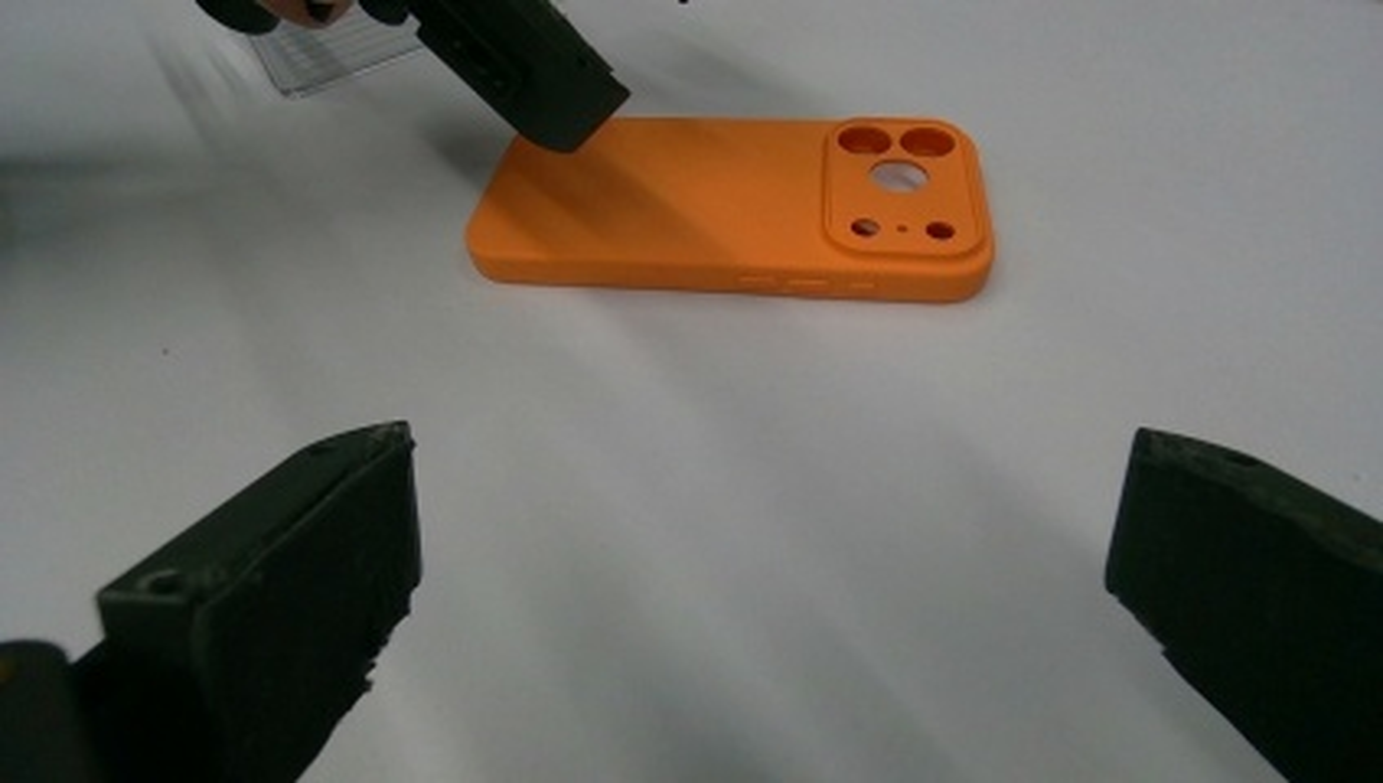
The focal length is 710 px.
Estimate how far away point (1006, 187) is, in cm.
22.4
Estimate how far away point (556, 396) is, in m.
0.185
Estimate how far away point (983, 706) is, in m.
0.130
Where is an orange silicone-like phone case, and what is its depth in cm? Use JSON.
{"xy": [794, 207], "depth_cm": 20.6}
